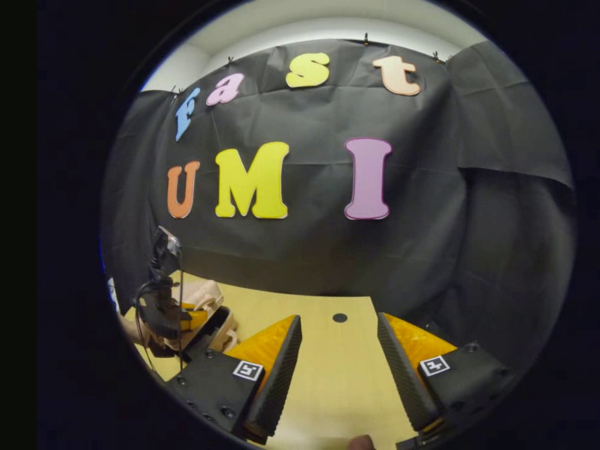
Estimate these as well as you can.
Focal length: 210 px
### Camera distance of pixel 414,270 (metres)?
0.727 m.

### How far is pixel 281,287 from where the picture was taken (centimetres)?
86.6 cm.

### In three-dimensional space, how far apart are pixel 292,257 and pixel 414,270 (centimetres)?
51.0 cm.

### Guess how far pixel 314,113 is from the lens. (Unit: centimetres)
68.2 cm.

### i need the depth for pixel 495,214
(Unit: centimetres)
49.0 cm.

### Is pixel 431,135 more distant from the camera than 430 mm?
Yes.

